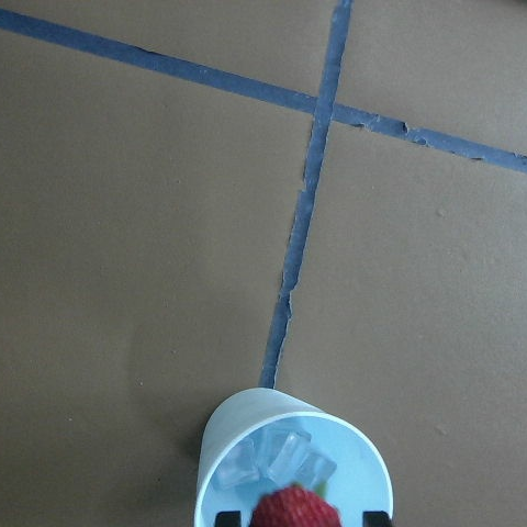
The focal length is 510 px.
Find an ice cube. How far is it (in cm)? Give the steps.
Location: (282, 449)
Endpoints: (257, 450), (303, 461)
Size in pixels = √((303 − 257)² + (461 − 450)²) = 47 px
Physical size ≈ 2.4 cm
Distance from the camera = focal length × physical size / size in pixels = 510 × 2.4 / 47 = 26.0 cm
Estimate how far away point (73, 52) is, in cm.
25.2
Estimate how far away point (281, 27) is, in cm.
27.4
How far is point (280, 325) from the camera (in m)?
0.274
